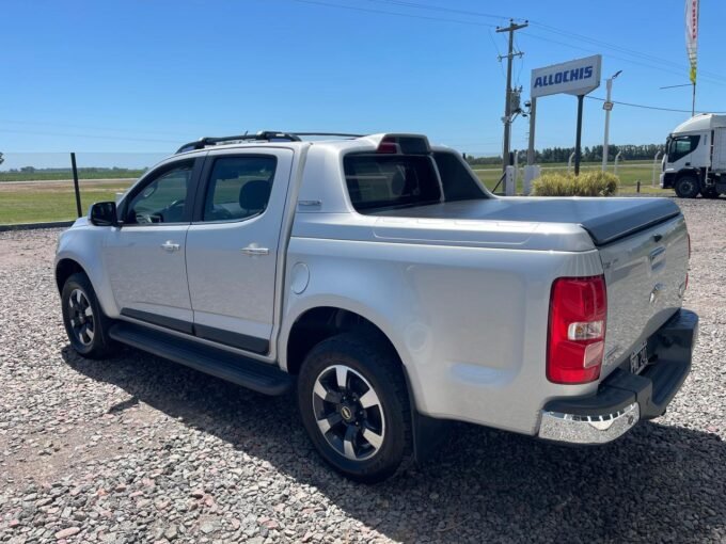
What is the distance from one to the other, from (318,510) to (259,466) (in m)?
0.57

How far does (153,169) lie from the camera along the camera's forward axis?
435cm

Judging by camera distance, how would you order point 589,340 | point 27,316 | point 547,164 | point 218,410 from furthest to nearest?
1. point 547,164
2. point 27,316
3. point 218,410
4. point 589,340

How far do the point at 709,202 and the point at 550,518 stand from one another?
23109 mm

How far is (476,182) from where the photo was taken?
454cm

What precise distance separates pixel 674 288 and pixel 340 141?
2188 mm

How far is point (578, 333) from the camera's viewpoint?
7.63ft

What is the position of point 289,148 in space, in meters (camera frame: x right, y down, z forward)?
(-0.45, -0.77, 3.47)

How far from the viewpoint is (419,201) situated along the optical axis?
13.7 ft

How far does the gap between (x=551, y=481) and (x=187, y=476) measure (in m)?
2.08

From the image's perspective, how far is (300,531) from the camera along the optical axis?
2771mm

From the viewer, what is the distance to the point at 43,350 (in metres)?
5.43

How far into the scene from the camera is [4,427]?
12.7 ft

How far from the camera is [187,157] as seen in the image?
412 cm

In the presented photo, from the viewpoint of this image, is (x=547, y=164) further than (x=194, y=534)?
Yes

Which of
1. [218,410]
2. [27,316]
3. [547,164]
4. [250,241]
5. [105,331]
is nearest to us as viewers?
[250,241]

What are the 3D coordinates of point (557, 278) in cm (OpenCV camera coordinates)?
(79, 3, 227)

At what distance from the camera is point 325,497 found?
304cm

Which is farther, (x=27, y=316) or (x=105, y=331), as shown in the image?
(x=27, y=316)

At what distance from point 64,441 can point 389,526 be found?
2.27 m

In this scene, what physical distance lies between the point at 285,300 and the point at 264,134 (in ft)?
4.39

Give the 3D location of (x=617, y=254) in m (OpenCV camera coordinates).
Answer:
(1.12, -0.08, 2.46)

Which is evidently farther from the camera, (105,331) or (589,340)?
(105,331)
